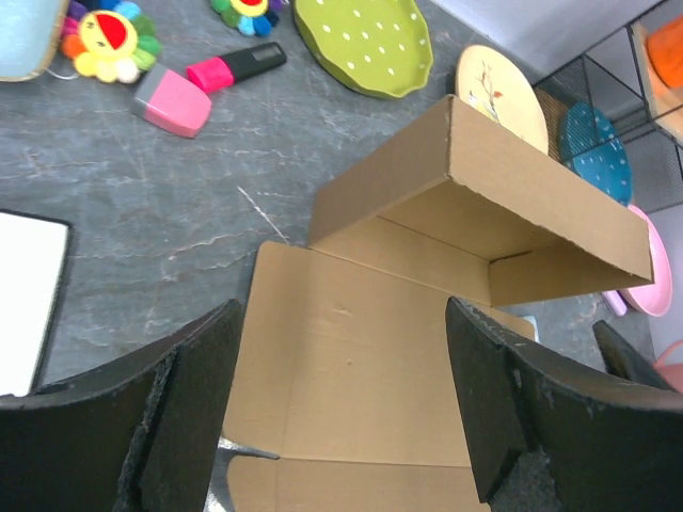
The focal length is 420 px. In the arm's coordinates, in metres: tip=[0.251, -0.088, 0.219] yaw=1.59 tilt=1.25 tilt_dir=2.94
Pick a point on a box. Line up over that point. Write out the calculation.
Box: pixel (456, 208)
Going straight down, the gripper lands at: (198, 353)
Gap right in the picture ≈ 0.204 m
Gap up in the picture ≈ 0.135 m
Picture right, in the arm's axes = (cos(yaw), sin(yaw)) = (cos(1.59), sin(1.59)) = (-0.019, 1.000)
Picture up, in the arm's axes = (-sin(yaw), cos(yaw)) = (-1.000, -0.019)
Move = gap right × picture right + gap up × picture up = 0.204 × (-0.019, 1.000) + 0.135 × (-1.000, -0.019) = (-0.139, 0.201) m
Target = tip + move = (0.251, -0.088) + (-0.139, 0.201) = (0.112, 0.113) m
Length of the move = √((-0.139)² + 0.201²) = 0.244 m
Lined up before the move (within 0.02 m)? 0.244 ≥ 0.02, so no
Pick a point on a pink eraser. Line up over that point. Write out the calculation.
Pink eraser: pixel (169, 101)
Going straight down, the gripper lands at: (198, 353)
Gap right in the picture ≈ -0.048 m
Gap up in the picture ≈ 0.191 m
Picture right, in the arm's axes = (cos(yaw), sin(yaw)) = (cos(1.59), sin(1.59)) = (-0.019, 1.000)
Picture up, in the arm's axes = (-sin(yaw), cos(yaw)) = (-1.000, -0.019)
Move = gap right × picture right + gap up × picture up = -0.048 × (-0.019, 1.000) + 0.191 × (-1.000, -0.019) = (-0.190, -0.052) m
Target = tip + move = (0.251, -0.088) + (-0.190, -0.052) = (0.061, -0.140) m
Length of the move = √((-0.190)² + (-0.052)²) = 0.197 m
Lined up before the move (within 0.02 m)? 0.197 ≥ 0.02, so no
